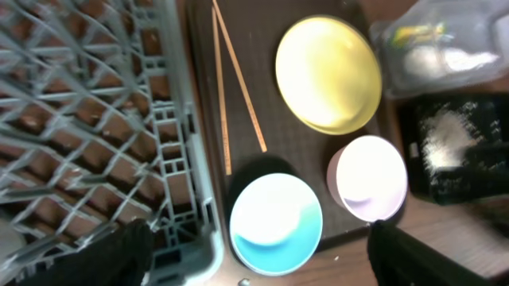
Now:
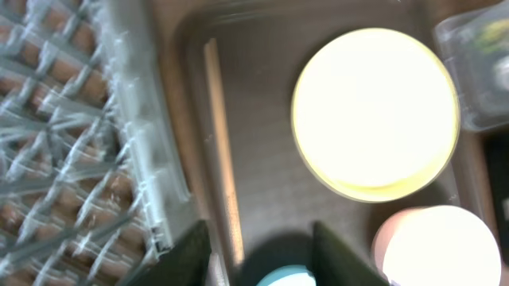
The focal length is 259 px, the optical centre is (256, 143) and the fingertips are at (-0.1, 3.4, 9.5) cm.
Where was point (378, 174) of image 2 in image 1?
[330, 118]
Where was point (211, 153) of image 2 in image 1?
[211, 90]
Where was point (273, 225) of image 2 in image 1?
[256, 150]
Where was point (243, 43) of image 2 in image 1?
[239, 13]
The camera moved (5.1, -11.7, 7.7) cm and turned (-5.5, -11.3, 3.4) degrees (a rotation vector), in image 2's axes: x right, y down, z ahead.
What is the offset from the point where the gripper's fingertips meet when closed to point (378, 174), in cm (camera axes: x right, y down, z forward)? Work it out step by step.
Match in image 1: (330, 118)
Lens distortion: small
With the camera's turn undone = (330, 118) rotated by (5.5, 11.3, -3.4) degrees = (388, 83)
Shift in y = 83 - 174 = -91 px
Pixels from centre = 83 - 143 = -60 px
Depth = (focal length * move down - pixels from centre * move ahead) / shift = (259 * (-11.7) - (-60) * 7.7) / (-91) = (-3030.3 - (-462)) / (-91) = -2568.3 / (-91) = 28.2 cm
Right of the camera = (x - centre x) * depth / focal length = (378 - 256) * 28.2 / 259 = 13.3 cm
Down from the camera = (y - centre y) * depth / focal length = (174 - 143) * 28.2 / 259 = 3.4 cm
From the fingertips = (right, down, depth) - fingertips = (13.3, 3.4, 28.2) - (-0.1, 3.4, 9.5) = (13.4, 0.0, 18.7) cm
Between the fingers? no
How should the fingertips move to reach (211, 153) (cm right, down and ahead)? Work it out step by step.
Match in image 1: (211, 90)
Lens distortion: small
With the camera's turn undone = (211, 90) rotated by (5.5, 11.3, -3.4) degrees = (258, 66)
Shift in y = 66 - 153 = -87 px
Pixels from centre = 66 - 143 = -77 px
Depth = (focal length * move down - pixels from centre * move ahead) / shift = (259 * (-11.7) - (-77) * 7.7) / (-87) = (-3030.3 - (-592.9)) / (-87) = -2437.4 / (-87) = 28.0 cm
Right of the camera = (x - centre x) * depth / focal length = (211 - 256) * 28.0 / 259 = -4.9 cm
Down from the camera = (y - centre y) * depth / focal length = (153 - 143) * 28.0 / 259 = 1.1 cm
From the fingertips = (right, down, depth) - fingertips = (-4.9, 1.1, 28.0) - (-0.1, 3.4, 9.5) = (-4.8, -2.3, 18.5) cm
Between the fingers? no
